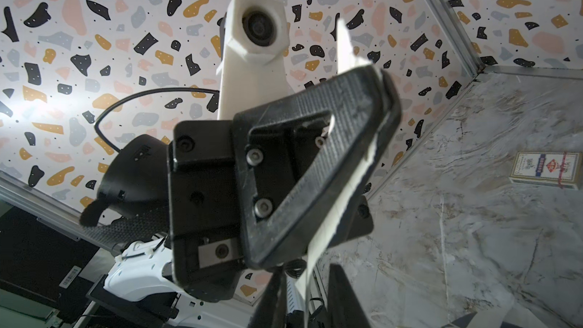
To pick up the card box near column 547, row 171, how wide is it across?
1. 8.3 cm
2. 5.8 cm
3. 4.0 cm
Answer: 2
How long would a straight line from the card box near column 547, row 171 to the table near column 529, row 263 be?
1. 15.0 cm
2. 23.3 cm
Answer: 1
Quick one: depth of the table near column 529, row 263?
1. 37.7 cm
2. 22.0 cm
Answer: 1
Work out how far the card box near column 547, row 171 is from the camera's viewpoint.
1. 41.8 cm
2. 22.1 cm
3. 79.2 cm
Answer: 1
